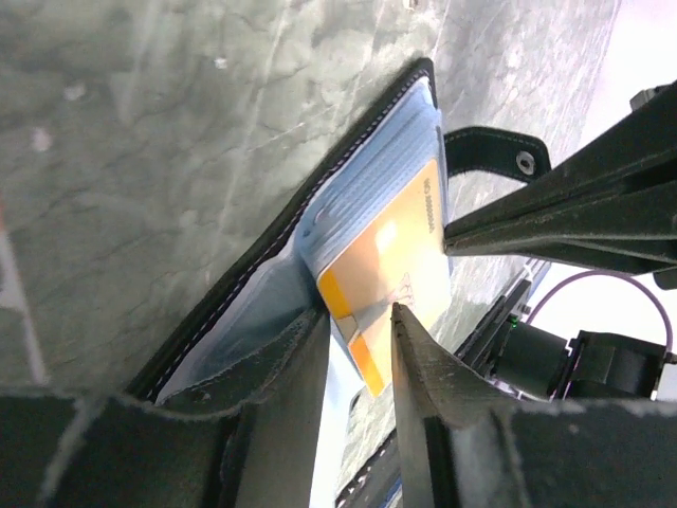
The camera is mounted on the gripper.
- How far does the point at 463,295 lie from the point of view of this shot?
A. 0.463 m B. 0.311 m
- B
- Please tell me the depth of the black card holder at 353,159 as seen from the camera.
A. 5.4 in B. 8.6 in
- A
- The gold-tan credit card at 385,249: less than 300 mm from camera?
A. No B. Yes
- B
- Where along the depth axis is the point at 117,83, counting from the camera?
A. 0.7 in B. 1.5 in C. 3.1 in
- C
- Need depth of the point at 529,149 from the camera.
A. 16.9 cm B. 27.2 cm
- A
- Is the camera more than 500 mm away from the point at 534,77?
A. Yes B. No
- B
